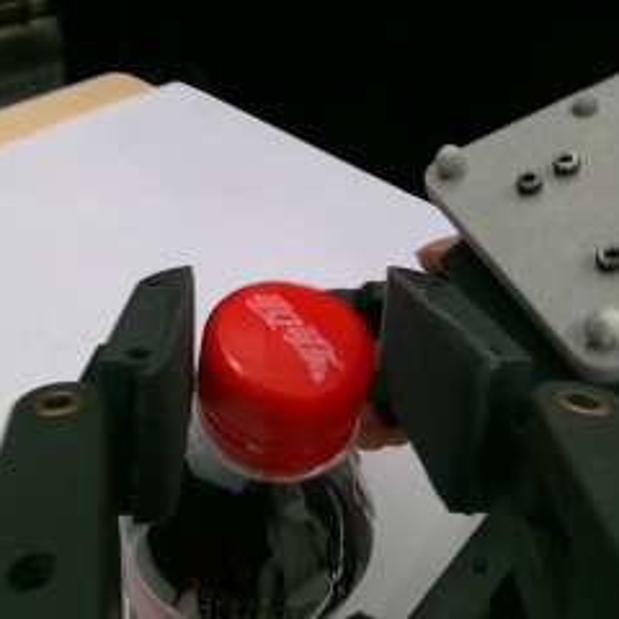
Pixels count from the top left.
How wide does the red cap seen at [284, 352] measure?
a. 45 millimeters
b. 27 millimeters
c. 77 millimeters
b
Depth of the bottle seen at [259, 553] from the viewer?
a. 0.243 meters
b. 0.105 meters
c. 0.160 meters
b
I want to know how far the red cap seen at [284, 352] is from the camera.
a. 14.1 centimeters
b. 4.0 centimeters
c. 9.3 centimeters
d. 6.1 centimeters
c
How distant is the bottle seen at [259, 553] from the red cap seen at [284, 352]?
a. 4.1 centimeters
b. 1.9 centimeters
a
